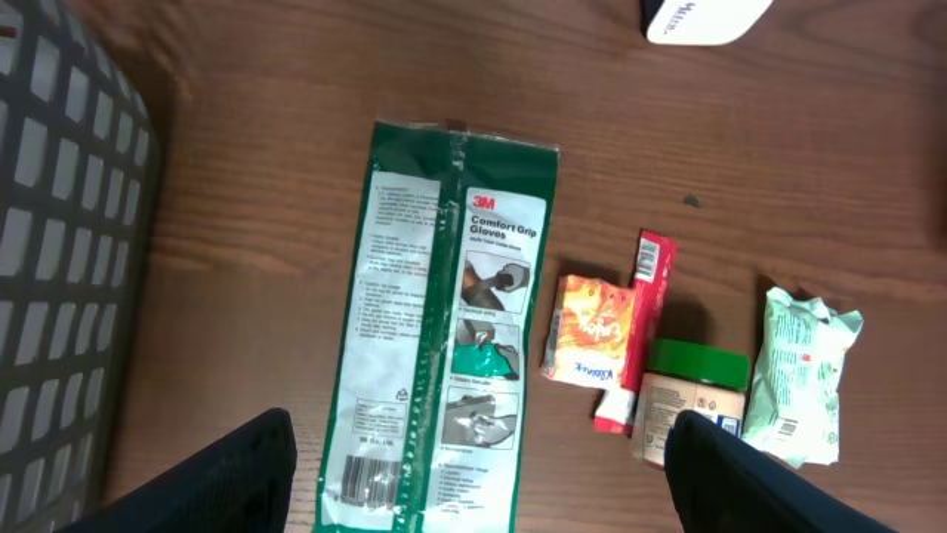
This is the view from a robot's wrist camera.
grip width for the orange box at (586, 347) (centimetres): 5.4
